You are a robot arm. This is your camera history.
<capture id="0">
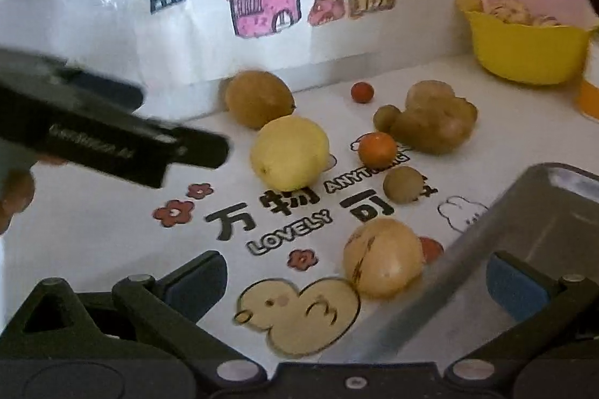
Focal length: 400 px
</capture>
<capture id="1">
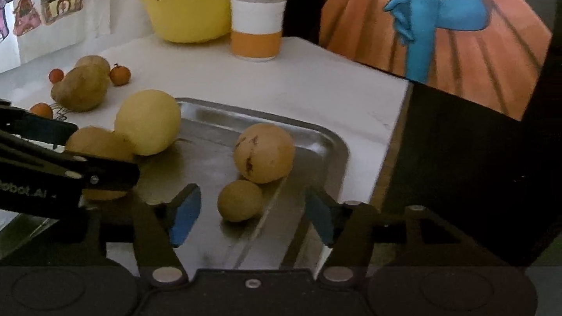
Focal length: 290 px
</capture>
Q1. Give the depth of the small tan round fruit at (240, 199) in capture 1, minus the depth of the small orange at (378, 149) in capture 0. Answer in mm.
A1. -149 mm

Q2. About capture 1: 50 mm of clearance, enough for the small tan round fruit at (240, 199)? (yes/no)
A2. yes

